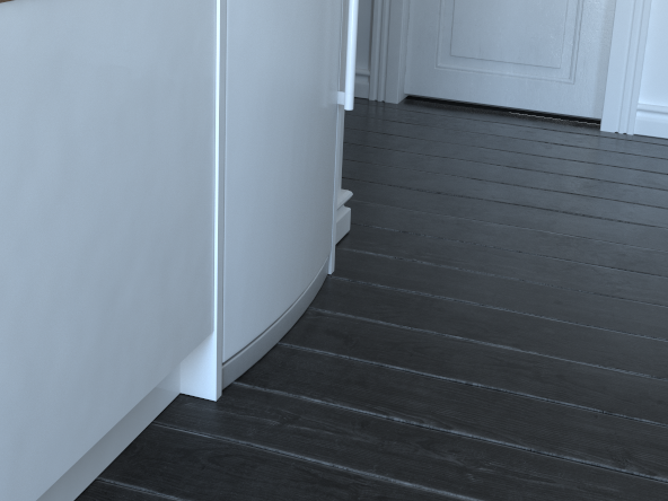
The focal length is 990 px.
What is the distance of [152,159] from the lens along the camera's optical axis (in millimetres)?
1492

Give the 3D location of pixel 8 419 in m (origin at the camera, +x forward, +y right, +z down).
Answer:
(1.28, -0.40, 0.20)

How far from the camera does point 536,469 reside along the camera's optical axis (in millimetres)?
1713

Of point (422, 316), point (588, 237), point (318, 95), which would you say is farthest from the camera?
point (588, 237)

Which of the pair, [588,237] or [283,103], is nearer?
[283,103]

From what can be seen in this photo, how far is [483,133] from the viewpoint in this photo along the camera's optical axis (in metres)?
3.57

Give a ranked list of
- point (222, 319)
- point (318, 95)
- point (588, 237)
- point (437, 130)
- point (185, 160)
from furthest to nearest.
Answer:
point (437, 130), point (588, 237), point (318, 95), point (222, 319), point (185, 160)

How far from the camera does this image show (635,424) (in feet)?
6.07

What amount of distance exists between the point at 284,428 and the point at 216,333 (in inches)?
8.1

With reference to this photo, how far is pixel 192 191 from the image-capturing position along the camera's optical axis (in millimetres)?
1636

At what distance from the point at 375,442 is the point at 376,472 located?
8 cm

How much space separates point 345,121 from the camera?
364 centimetres

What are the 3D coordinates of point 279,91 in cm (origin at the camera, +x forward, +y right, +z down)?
(184, -10, -30)

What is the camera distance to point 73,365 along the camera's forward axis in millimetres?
1398

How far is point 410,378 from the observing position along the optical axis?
6.48 ft

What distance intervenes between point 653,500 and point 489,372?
1.45 feet

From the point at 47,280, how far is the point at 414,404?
0.82m

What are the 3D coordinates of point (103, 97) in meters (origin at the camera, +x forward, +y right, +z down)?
(1.33, -0.31, -0.21)

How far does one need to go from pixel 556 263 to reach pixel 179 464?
1.19 m

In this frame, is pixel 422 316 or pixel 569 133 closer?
pixel 422 316

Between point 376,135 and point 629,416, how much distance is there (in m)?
1.81

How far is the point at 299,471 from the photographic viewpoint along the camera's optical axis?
169cm

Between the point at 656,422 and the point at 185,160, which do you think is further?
the point at 656,422
